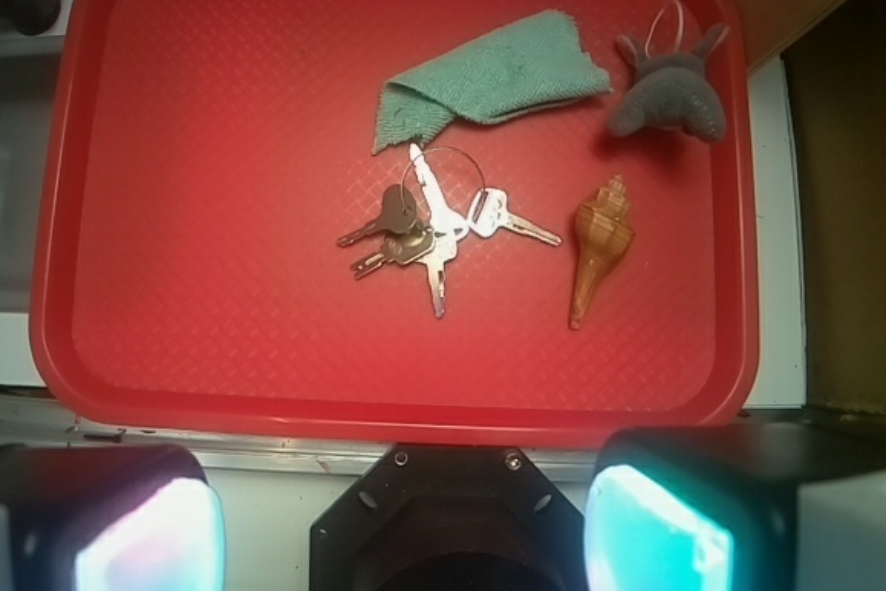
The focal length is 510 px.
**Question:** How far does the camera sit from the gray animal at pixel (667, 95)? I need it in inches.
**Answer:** It's about 10.2 inches away.

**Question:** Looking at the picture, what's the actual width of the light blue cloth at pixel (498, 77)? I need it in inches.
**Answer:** 2.0 inches, roughly.

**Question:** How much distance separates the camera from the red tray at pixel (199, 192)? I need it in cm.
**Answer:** Its depth is about 29.4 centimetres.

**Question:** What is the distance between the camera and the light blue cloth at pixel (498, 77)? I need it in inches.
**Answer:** Looks like 11.5 inches.

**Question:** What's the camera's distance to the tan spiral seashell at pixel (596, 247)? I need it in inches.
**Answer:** Around 10.9 inches.

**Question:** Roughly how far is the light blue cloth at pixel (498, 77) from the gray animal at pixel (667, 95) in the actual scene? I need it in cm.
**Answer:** Just about 9.3 centimetres.

